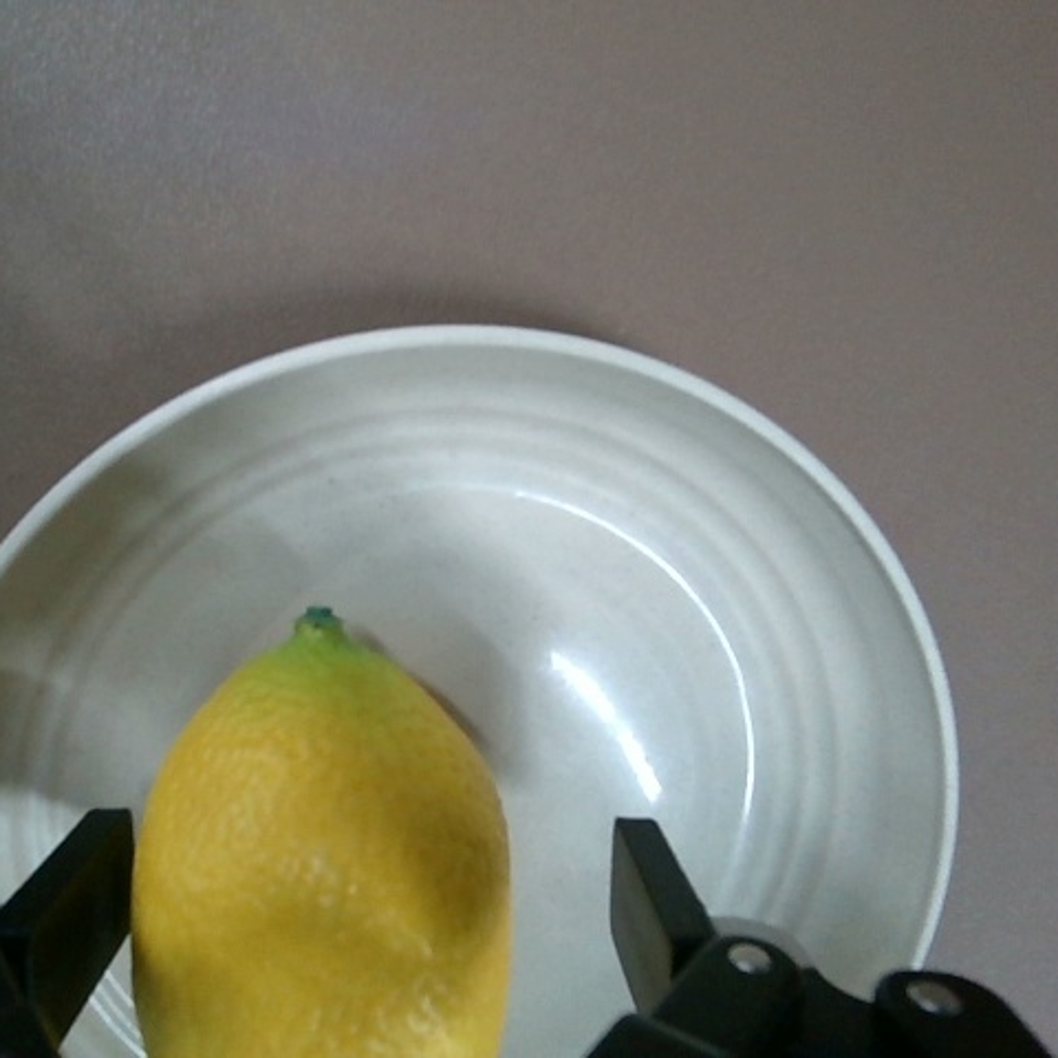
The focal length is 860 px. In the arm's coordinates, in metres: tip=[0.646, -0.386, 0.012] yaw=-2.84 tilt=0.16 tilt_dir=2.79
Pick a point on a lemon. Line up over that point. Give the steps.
Lemon: pixel (320, 882)
Where the gripper would land: (368, 817)
Error right in the picture ≈ -0.010 m
Error up in the picture ≈ 0.025 m (measured parallel to the ground, though from here the point appears below the landing spot)
Picture right, in the arm's axes = (cos(yaw), sin(yaw)) = (cos(-2.84), sin(-2.84)) = (-0.955, -0.297)
Picture up, in the arm's axes = (-sin(yaw), cos(yaw)) = (0.297, -0.955)
Move = error right × picture right + error up × picture up = -0.010 × (-0.955, -0.297) + 0.025 × (0.297, -0.955) = (0.017, -0.021) m
New position = tip + move = (0.646, -0.386) + (0.017, -0.021) = (0.663, -0.407) m
Length of the move = √(0.017² + (-0.021)²) = 0.027 m
Lined up already (within 0.02 m)? 0.027 ≥ 0.02, so no
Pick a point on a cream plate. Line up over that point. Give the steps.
Cream plate: pixel (673, 629)
Where the gripper would land: (368, 817)
Error right in the picture ≈ 0.062 m
Error up in the picture ≈ 0.040 m
Picture right, in the arm's axes = (cos(yaw), sin(yaw)) = (cos(-2.84), sin(-2.84)) = (-0.955, -0.297)
Picture up, in the arm's axes = (-sin(yaw), cos(yaw)) = (0.297, -0.955)
Move = error right × picture right + error up × picture up = 0.062 × (-0.955, -0.297) + 0.040 × (0.297, -0.955) = (-0.047, -0.057) m
New position = tip + move = (0.646, -0.386) + (-0.047, -0.057) = (0.599, -0.443) m
Length of the move = √((-0.047)² + (-0.057)²) = 0.074 m
Lined up already (within 0.02 m)? 0.074 ≥ 0.02, so no
